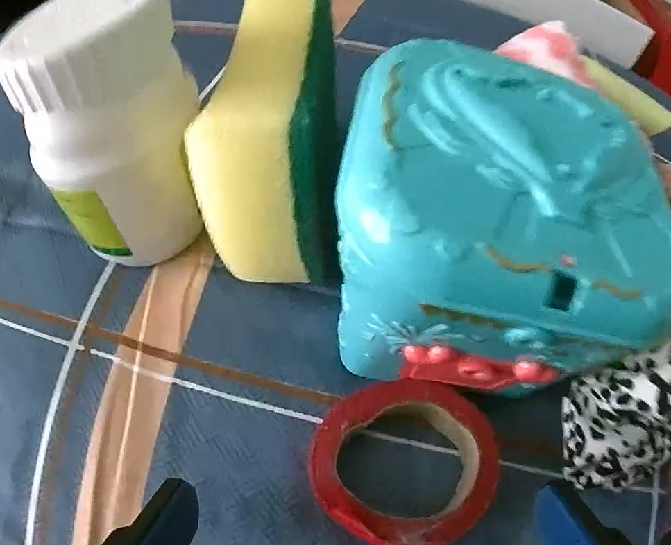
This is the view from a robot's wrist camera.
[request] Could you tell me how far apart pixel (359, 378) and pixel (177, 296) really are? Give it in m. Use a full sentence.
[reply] Going straight from pixel (359, 378) to pixel (177, 296) covers 0.073 metres.
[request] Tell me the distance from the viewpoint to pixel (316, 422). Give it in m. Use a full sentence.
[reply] Pixel (316, 422) appears at a camera distance of 0.130 metres.
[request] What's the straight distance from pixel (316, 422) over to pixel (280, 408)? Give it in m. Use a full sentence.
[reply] As the crow flies, pixel (316, 422) to pixel (280, 408) is 0.013 metres.
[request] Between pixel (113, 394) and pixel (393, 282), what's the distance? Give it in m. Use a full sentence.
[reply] From pixel (113, 394) to pixel (393, 282) it is 0.111 metres.
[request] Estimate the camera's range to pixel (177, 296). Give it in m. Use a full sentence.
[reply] Relative to the camera, pixel (177, 296) sits at a depth of 0.151 metres.
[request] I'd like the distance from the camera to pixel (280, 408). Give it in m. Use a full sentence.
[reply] The distance between the lens and pixel (280, 408) is 0.132 metres.
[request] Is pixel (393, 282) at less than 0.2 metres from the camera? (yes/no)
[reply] Yes
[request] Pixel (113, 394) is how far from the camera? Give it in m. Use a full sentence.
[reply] Measured from the camera, pixel (113, 394) is 0.130 metres away.
